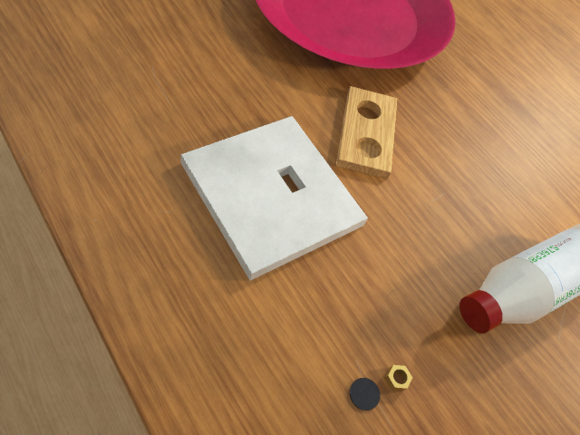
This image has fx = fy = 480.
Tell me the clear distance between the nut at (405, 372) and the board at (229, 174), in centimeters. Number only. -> 10.9
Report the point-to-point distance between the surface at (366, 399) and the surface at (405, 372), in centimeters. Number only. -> 3.5
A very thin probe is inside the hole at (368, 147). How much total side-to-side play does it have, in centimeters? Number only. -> 2.5
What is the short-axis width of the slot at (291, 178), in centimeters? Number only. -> 1.4
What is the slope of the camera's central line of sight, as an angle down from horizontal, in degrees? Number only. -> 57
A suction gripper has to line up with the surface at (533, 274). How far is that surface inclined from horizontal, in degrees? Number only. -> 9
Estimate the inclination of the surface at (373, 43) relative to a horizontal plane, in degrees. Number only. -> 0
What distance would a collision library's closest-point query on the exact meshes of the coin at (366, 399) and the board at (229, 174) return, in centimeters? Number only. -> 10.4
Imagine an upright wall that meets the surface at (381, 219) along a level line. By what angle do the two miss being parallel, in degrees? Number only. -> 90
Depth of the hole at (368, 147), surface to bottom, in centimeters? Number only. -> 0.8
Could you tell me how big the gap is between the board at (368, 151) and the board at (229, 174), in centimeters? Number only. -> 1.4
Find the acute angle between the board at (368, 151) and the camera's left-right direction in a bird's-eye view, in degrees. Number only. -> 80
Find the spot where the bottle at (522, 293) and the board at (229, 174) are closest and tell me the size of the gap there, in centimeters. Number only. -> 9.9
